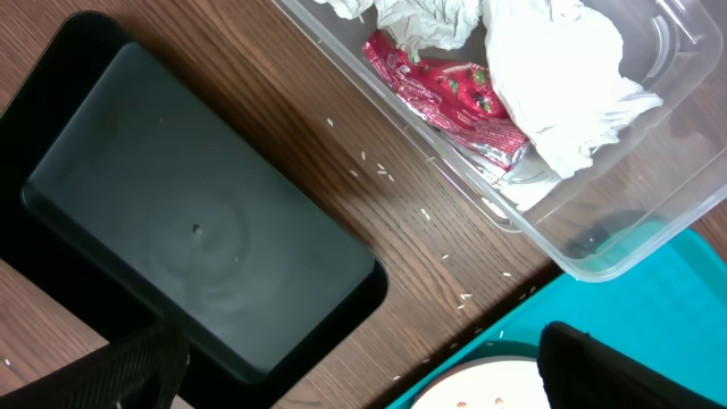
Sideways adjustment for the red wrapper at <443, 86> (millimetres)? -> right 51 mm
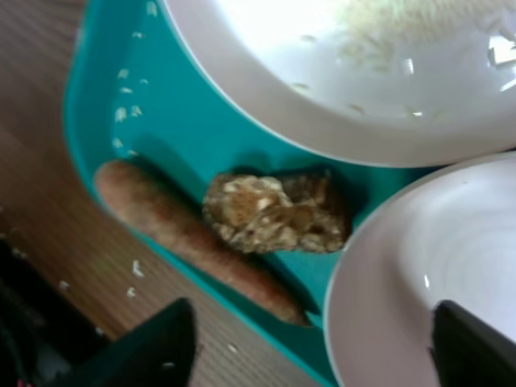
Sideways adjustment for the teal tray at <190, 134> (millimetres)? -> left 60 mm
